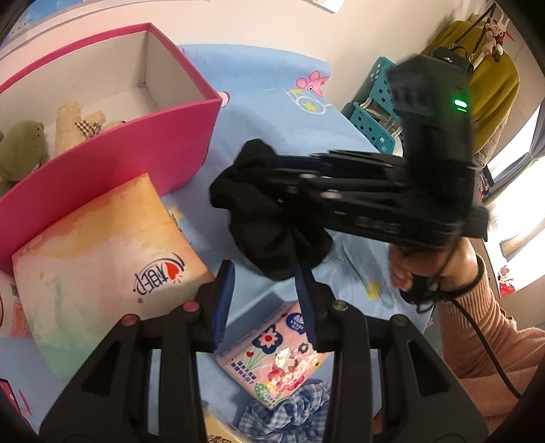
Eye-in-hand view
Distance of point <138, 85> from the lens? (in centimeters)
19.7 cm
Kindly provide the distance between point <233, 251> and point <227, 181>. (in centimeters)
6.0 cm
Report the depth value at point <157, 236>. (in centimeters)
10.2 cm
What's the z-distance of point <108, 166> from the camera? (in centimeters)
9.0 cm
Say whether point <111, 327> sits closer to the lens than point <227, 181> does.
yep
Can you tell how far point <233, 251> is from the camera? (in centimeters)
17.0 cm
